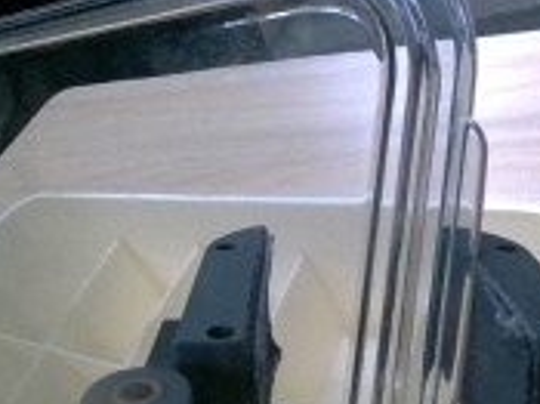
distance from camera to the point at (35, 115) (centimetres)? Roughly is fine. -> 23 centimetres.
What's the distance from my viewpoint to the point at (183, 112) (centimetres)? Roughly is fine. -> 20 centimetres.
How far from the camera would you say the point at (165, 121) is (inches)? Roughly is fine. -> 8 inches.
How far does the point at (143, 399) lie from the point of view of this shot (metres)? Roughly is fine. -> 0.07 metres.
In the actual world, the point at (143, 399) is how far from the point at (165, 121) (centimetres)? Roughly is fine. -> 14 centimetres.
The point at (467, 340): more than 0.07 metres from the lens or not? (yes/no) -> Yes.
